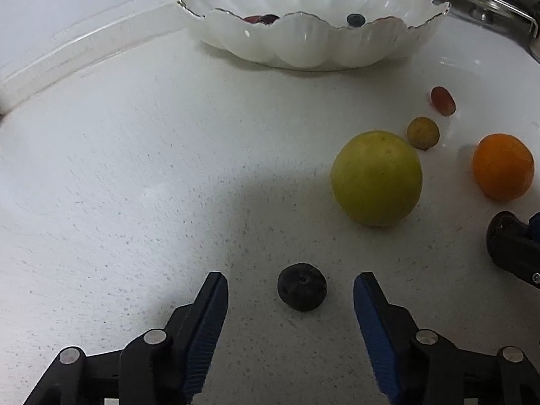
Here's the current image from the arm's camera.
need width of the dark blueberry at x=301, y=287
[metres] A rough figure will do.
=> 0.02 metres
